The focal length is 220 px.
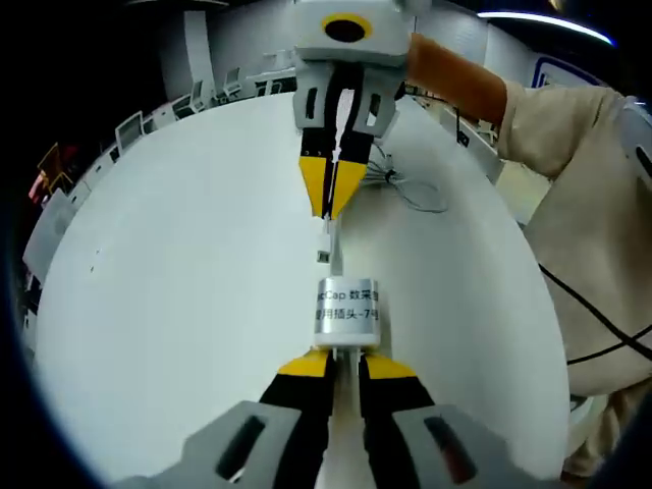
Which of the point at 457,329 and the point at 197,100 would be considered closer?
the point at 457,329

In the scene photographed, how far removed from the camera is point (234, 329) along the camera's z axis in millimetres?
136

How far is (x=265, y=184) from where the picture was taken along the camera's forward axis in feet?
0.772

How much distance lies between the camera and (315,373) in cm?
8.2

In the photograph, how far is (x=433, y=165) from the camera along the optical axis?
0.865ft

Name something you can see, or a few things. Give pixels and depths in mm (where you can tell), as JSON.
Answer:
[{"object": "small white cube-shaped charger adapter", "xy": [345, 311], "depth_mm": 106}, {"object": "thin white cable", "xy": [408, 188]}, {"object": "round white table", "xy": [173, 306], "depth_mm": 143}]

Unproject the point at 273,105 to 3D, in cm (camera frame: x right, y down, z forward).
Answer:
(-18.6, -40.1, 46.7)

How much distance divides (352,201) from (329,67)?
13.2 centimetres

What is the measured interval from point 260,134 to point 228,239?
0.254 metres

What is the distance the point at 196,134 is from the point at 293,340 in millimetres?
555

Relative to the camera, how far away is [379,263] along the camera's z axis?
6.72 inches

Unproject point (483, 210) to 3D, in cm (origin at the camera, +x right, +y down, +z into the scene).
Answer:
(16.9, -4.9, 21.2)

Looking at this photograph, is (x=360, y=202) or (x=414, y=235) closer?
(x=414, y=235)

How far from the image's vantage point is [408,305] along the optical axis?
14.9 cm

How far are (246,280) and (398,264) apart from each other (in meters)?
0.125

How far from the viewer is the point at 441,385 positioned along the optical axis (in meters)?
0.112

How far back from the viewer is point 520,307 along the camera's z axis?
140mm

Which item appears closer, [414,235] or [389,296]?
[389,296]
